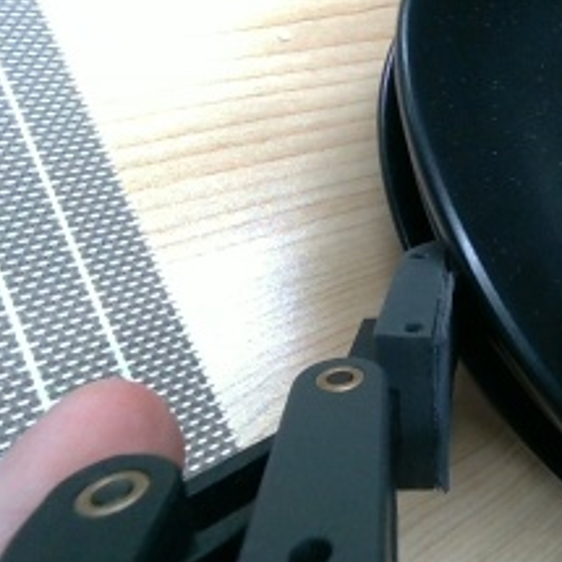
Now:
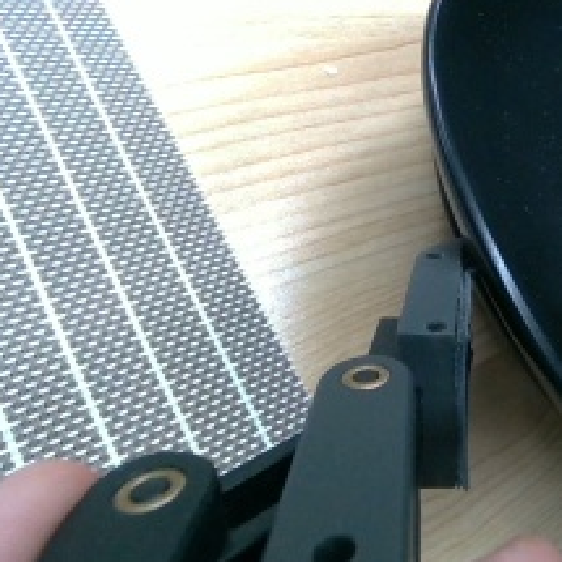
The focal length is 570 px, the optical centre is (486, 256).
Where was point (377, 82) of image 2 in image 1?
[338, 48]
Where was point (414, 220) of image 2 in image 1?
[367, 201]
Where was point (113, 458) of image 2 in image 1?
out of view
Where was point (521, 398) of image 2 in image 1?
[481, 404]
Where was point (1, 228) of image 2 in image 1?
out of view
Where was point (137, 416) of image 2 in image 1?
[0, 422]
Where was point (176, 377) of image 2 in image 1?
[56, 376]
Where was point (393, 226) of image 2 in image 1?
[342, 206]
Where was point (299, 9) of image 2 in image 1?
out of view
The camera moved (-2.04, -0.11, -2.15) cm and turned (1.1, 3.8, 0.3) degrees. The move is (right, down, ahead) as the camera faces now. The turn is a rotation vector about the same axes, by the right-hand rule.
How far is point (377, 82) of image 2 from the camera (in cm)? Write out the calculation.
In image 1: (338, 48)
Lens distortion: small
Corrected for the turn = (338, 48) rotated by (-1.1, -3.8, -0.3) degrees = (297, 57)
Disparity in x = 297 - 377 = -80 px
Pixels from centre = 297 - 486 = -189 px
Depth = (focal length * move right - pixels from centre * move ahead) / disparity = (570 * (-2.04) - (-189) * (-2.15)) / (-80) = (-1162.8 - 406.35) / (-80) = -1569.15 / (-80) = 19.6 cm
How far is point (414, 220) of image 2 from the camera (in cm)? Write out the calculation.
In image 1: (367, 201)
Lens distortion: small
Corrected for the turn = (367, 201) rotated by (-1.1, -3.8, -0.3) degrees = (327, 212)
Disparity in x = 327 - 414 = -87 px
Pixels from centre = 327 - 486 = -159 px
Depth = (focal length * move right - pixels from centre * move ahead) / disparity = (570 * (-2.04) - (-159) * (-2.15)) / (-87) = (-1162.8 - 341.85) / (-87) = -1504.65 / (-87) = 17.3 cm
